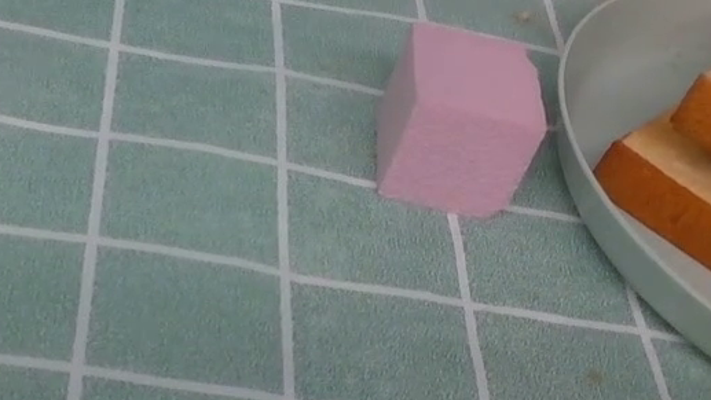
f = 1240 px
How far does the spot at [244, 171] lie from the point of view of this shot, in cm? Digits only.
32.0

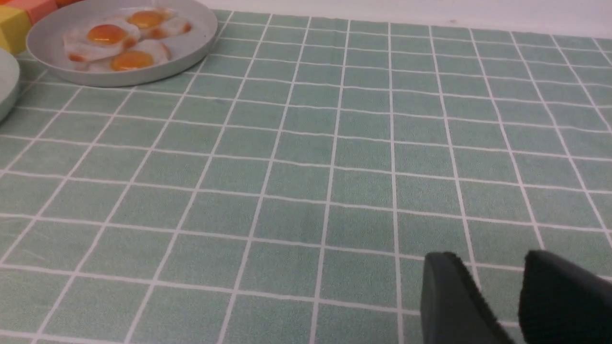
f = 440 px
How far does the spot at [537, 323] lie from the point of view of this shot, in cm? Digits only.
10.2

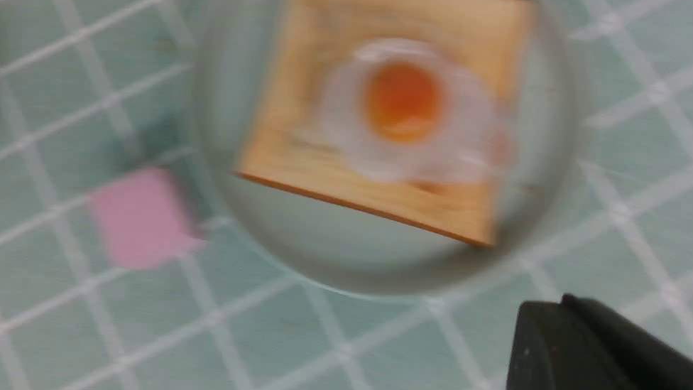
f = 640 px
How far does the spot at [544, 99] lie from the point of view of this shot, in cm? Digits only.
32.2

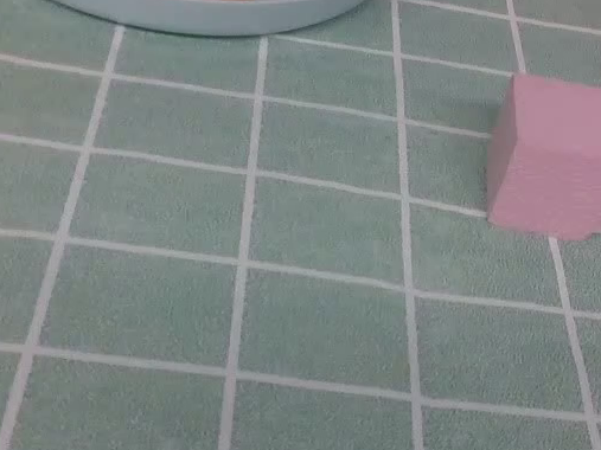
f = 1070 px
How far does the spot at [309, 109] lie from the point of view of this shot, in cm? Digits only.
35.1

